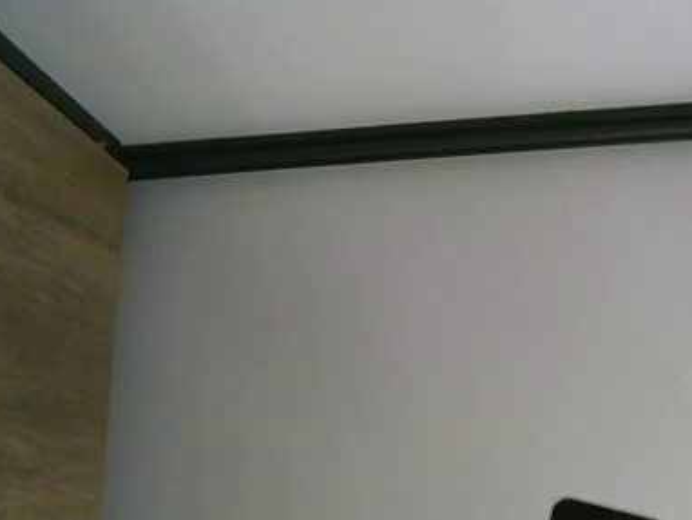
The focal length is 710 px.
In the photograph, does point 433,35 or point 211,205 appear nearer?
point 433,35

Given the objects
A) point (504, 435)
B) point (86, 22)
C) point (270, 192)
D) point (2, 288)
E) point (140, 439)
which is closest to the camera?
point (2, 288)

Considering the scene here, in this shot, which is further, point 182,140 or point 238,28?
point 182,140

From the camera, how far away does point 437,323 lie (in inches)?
27.75

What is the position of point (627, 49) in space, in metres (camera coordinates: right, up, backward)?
(0.249, 0.186, -0.618)

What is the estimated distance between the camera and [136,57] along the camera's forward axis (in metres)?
0.650

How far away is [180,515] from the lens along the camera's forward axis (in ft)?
2.274

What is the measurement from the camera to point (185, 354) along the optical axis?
0.744 m

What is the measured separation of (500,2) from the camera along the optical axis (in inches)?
22.29

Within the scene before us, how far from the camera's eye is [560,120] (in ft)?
2.370

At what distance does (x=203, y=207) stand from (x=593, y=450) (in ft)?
1.566

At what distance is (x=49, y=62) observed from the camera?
0.660 m

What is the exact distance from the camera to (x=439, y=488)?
0.654 metres

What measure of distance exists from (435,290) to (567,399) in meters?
0.169

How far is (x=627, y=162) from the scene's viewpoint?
71.4 centimetres

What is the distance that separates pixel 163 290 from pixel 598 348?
17.76 inches

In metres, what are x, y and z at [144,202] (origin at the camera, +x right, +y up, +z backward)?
(-0.219, 0.062, -0.811)

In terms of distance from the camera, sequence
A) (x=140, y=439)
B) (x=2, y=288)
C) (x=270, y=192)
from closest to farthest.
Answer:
(x=2, y=288)
(x=140, y=439)
(x=270, y=192)

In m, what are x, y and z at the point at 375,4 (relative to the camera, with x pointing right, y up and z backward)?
(0.025, 0.200, -0.572)

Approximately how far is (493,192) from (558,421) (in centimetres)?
24.3

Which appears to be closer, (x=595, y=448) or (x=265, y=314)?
(x=595, y=448)

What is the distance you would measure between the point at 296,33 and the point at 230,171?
8.88 inches

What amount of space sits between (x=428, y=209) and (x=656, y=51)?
0.867ft
